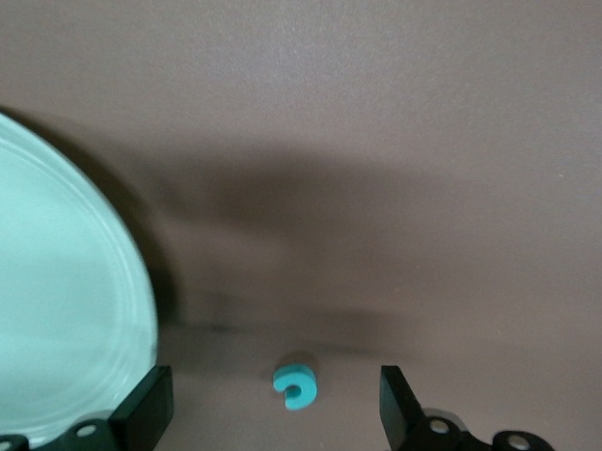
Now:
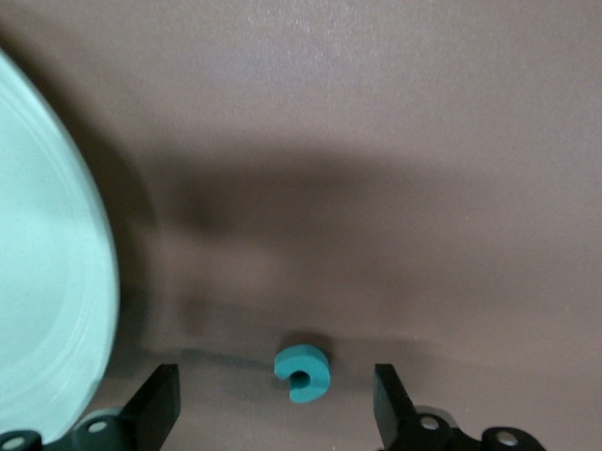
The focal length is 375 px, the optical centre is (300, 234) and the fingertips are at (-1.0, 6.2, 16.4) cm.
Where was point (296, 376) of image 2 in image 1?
[290, 388]
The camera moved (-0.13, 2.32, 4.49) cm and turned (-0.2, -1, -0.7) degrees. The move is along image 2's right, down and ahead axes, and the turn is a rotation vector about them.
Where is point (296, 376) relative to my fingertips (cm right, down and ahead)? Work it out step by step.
In image 1: (290, 388)
Lens distortion: small, but the parallax is too slight for a reliable depth
Depth ~ 16.7 cm
Right of the camera = (x - centre x) * depth / focal length = (296 - 300) * 16.7 / 375 = -0.2 cm
Down from the camera = (y - centre y) * depth / focal length = (376 - 234) * 16.7 / 375 = 6.3 cm
Offset = (right, down, depth) - fingertips = (-0.2, 6.3, 16.7) - (-1.0, 6.2, 16.4) = (0.8, 0.1, 0.3) cm
Between the fingers? yes
